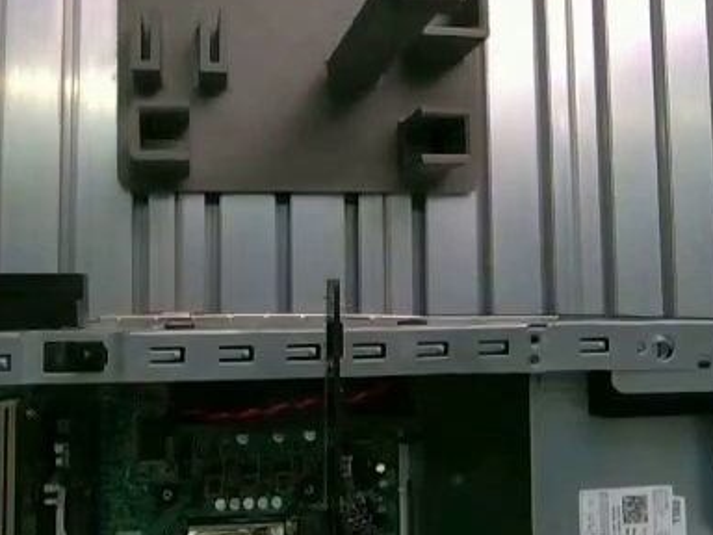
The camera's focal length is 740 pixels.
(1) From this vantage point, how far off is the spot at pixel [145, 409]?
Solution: 377 millimetres.
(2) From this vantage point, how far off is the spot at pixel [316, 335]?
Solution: 242 millimetres.
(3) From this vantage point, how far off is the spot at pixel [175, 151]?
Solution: 360 millimetres.
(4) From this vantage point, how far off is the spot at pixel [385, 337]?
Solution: 247 millimetres.
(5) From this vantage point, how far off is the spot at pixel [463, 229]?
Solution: 437 millimetres.
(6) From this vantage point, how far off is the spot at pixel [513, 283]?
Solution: 443 millimetres.
